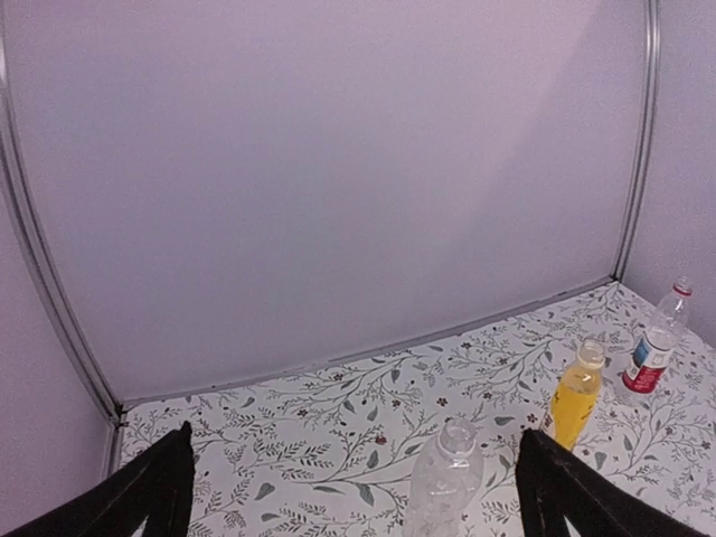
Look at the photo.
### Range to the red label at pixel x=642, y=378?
From the viewpoint of this photo, the red label at pixel x=642, y=378 is 0.447 meters away.

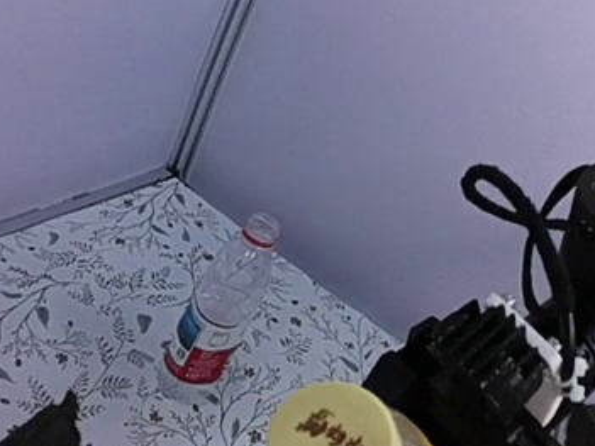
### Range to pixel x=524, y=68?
From the viewpoint of this photo, pixel x=524, y=68 is 0.687 meters away.

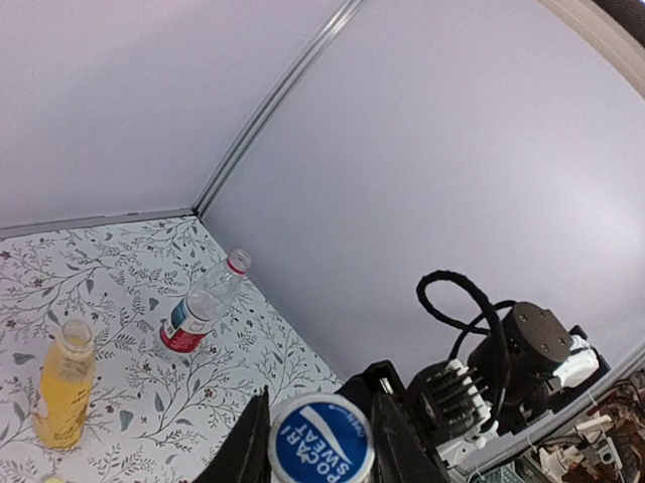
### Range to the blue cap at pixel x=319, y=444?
From the viewpoint of this photo, the blue cap at pixel x=319, y=444 is 0.065 meters away.

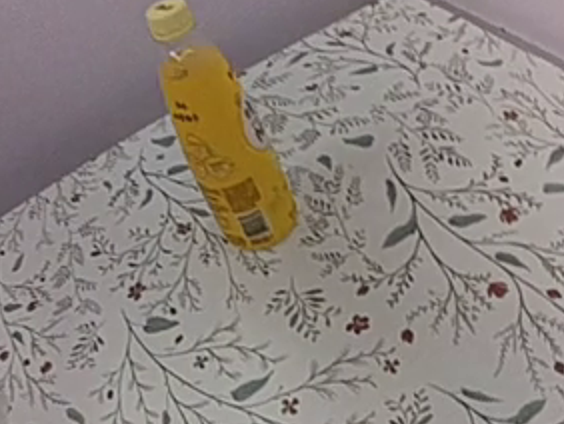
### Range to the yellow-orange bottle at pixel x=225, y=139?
From the viewpoint of this photo, the yellow-orange bottle at pixel x=225, y=139 is 0.501 meters away.

